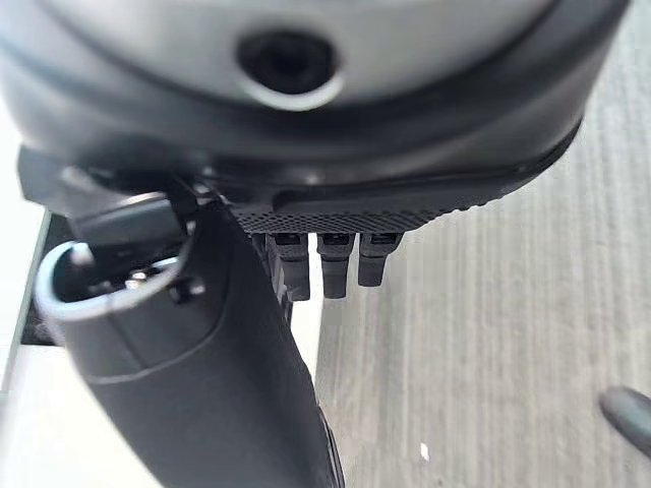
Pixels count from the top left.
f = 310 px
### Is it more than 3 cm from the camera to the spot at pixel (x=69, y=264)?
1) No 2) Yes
2)

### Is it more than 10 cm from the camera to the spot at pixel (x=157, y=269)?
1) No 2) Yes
1)

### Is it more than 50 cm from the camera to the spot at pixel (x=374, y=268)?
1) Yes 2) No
2)

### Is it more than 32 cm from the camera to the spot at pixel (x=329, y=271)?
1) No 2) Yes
1)

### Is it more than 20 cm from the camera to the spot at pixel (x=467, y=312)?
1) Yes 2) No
1)

